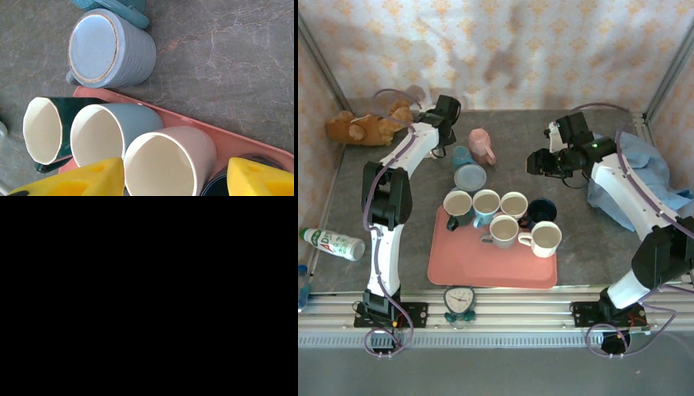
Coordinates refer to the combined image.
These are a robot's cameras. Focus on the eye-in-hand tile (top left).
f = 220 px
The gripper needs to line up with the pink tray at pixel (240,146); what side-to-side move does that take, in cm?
8.0cm to the right
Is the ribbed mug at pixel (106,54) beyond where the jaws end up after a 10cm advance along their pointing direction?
Yep
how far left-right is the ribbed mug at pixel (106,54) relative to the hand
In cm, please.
8.5cm to the left
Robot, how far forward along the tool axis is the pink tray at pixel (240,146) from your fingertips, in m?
Approximately 0.140m
